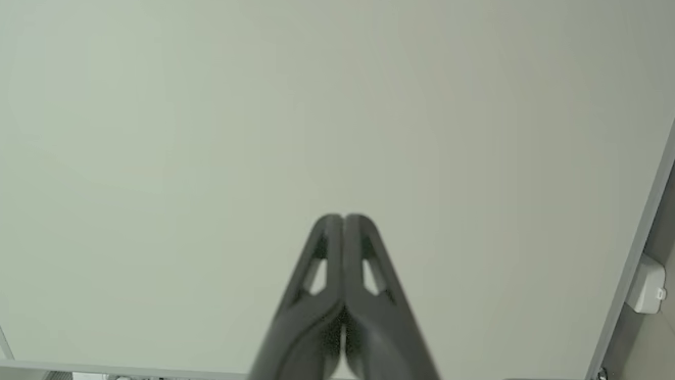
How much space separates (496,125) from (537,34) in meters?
0.125

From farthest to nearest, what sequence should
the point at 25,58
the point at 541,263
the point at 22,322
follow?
the point at 22,322, the point at 541,263, the point at 25,58

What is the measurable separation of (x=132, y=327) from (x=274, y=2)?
0.637m

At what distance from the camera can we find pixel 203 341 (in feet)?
2.984

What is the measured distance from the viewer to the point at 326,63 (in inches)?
25.55

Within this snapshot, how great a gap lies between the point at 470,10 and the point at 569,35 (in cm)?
12.8

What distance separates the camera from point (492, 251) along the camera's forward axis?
30.36 inches

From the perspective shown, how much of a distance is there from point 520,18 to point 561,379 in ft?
2.184

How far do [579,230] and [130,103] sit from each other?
681 mm

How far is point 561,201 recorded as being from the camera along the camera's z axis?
0.721 metres

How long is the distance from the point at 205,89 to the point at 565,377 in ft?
2.637

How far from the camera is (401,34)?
624mm

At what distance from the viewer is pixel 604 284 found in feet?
2.584

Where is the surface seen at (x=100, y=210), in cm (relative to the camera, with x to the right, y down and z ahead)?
(-37.3, 3.3, 78.3)

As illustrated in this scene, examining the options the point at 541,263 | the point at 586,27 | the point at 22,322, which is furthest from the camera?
the point at 22,322

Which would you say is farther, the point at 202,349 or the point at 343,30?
the point at 202,349

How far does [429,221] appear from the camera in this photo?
75.3cm

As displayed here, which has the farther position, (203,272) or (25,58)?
(203,272)

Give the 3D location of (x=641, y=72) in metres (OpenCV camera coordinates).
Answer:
(0.390, -0.152, 0.623)

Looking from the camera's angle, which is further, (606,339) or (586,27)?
(606,339)

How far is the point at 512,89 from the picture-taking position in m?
0.647

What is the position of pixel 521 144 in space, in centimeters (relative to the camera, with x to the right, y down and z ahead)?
(25.4, -6.3, 68.2)

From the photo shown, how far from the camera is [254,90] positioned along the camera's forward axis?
674 mm
